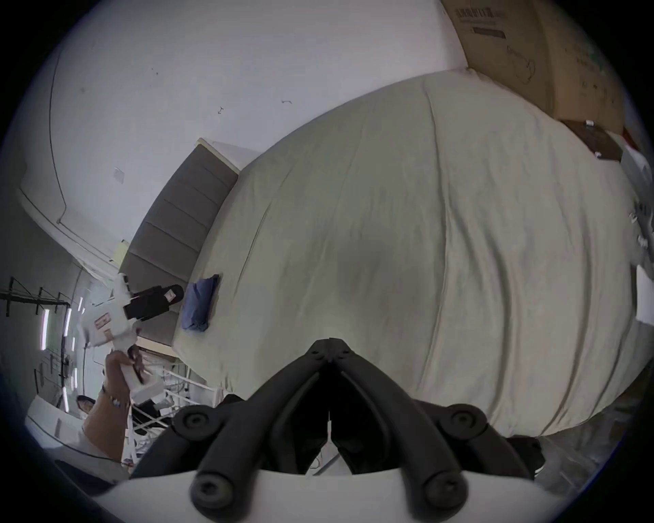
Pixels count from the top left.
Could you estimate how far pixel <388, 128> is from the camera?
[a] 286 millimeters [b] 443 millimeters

b

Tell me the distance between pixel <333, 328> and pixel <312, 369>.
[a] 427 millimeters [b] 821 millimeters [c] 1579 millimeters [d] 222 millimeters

d

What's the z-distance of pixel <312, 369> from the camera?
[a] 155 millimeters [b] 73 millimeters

b

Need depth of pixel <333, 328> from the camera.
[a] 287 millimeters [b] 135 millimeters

a

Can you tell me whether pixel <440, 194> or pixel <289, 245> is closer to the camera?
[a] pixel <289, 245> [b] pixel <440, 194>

b

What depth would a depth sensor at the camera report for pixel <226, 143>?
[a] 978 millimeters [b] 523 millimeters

a

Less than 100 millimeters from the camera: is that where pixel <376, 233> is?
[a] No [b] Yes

a

